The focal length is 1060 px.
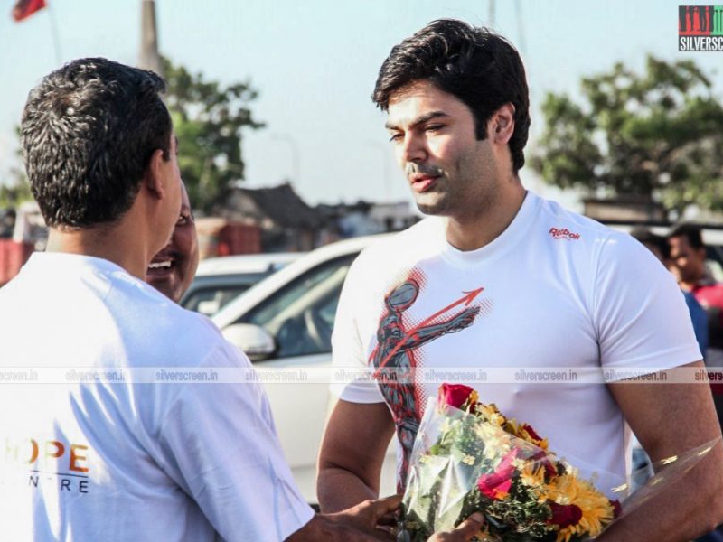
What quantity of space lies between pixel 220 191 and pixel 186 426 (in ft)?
165

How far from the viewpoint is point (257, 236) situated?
39153 mm

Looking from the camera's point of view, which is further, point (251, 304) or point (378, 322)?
point (251, 304)

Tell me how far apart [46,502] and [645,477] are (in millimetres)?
1181

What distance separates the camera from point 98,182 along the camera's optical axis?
5.95 ft

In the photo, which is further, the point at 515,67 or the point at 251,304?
the point at 251,304

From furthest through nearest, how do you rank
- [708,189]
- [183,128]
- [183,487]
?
[708,189] → [183,128] → [183,487]

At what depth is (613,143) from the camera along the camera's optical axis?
4601 centimetres

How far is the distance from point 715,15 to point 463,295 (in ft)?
3.92

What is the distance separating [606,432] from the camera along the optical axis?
7.37 ft

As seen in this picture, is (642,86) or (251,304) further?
(642,86)

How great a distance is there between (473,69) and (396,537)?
1039 mm

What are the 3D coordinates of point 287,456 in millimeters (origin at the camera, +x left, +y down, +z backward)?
(345, 869, -4965)

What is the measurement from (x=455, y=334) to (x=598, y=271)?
34 cm

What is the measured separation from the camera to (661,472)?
2.09 meters

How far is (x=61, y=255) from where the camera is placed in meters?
1.85

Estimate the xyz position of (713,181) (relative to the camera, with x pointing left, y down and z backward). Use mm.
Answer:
(-14779, -3776, -44575)

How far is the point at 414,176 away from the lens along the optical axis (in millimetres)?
2414

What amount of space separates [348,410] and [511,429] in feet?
1.95

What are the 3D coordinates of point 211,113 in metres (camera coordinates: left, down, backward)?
(5.86, -6.14, -41.31)

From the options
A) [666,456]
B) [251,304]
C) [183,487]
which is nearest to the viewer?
[183,487]

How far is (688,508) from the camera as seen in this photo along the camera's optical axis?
211 centimetres

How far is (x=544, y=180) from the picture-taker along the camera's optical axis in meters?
46.3
